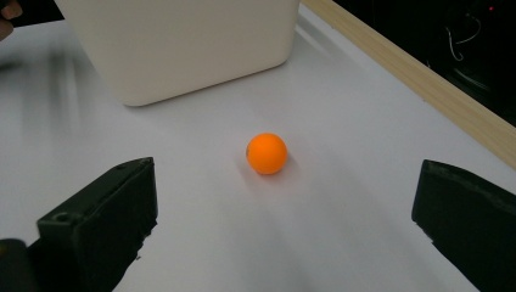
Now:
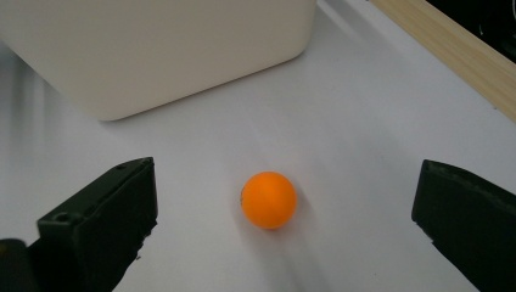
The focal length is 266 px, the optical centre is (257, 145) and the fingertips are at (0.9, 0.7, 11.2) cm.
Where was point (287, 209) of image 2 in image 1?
[281, 158]
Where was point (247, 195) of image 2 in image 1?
[252, 148]
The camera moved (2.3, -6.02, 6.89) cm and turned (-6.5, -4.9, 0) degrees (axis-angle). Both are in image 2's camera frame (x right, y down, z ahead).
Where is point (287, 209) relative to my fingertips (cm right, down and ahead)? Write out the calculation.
Same point in image 1: (281, 158)
Lens distortion: small
With the camera's turn undone = (281, 158) rotated by (6.5, 4.9, 0) degrees = (304, 128)
Shift in y = 128 - 209 = -81 px
Pixels from centre = 128 - 145 = -17 px
Depth = (focal length × move down - pixels from centre × move ahead) / shift = (266 × (-6.02) - (-17) × 6.89) / (-81) = (-1601.32 - (-117.13)) / (-81) = -1484.19 / (-81) = 18.3 cm
Right of the camera = (x - centre x) × depth / focal length = (287 - 257) × 18.3 / 266 = 2.1 cm
Down from the camera = (y - centre y) × depth / focal length = (209 - 145) × 18.3 / 266 = 4.4 cm
Offset = (right, down, depth) - fingertips = (2.1, 4.4, 18.3) - (0.9, 0.7, 11.2) = (1.2, 3.7, 7.1) cm
Between the fingers? no
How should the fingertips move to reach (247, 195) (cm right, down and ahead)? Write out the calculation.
Same point in image 1: (252, 148)
Lens distortion: small
With the camera's turn undone = (252, 148) rotated by (6.5, 4.9, 0) degrees = (275, 118)
Shift in y = 118 - 195 = -77 px
Pixels from centre = 118 - 145 = -27 px
Depth = (focal length × move down - pixels from centre × move ahead) / shift = (266 × (-6.02) - (-27) × 6.89) / (-77) = (-1601.32 - (-186.03)) / (-77) = -1415.29 / (-77) = 18.4 cm
Right of the camera = (x - centre x) × depth / focal length = (247 - 257) × 18.4 / 266 = -0.7 cm
Down from the camera = (y - centre y) × depth / focal length = (195 - 145) × 18.4 / 266 = 3.5 cm
Offset = (right, down, depth) - fingertips = (-0.7, 3.5, 18.4) - (0.9, 0.7, 11.2) = (-1.6, 2.8, 7.2) cm
Between the fingers? no
